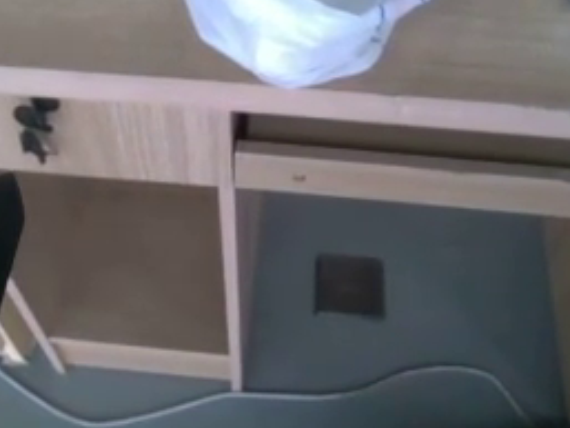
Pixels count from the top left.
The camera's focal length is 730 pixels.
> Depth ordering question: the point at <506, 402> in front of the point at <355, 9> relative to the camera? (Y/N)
N
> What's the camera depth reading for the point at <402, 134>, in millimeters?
around 616 mm
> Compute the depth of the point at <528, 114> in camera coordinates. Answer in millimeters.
around 530 mm
